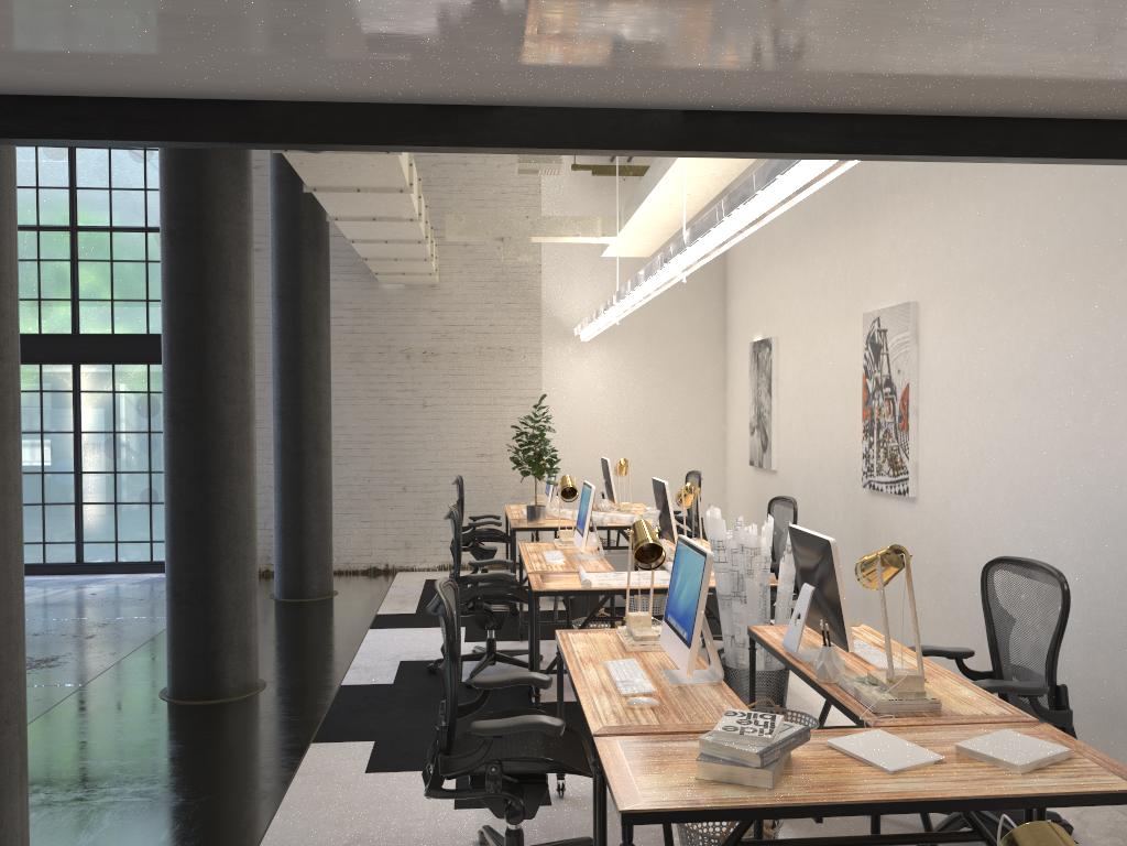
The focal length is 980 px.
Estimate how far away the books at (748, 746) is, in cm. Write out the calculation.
Edges: (699, 750), (810, 736)
Real size: about 29.7 cm
Size in the image = sqrt((810 - 699)^2 + (750 - 736)^2) = 112 px
Depth = focal length * real size / size in the image = 980 * 29.7 / 112 = 259.9 cm
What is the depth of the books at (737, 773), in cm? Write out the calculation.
Edges: (696, 769), (783, 769)
Real size: about 23.1 cm
Size in the image = 783 - 696 = 87 px
Depth = focal length * real size / size in the image = 980 * 23.1 / 87 = 260.2 cm
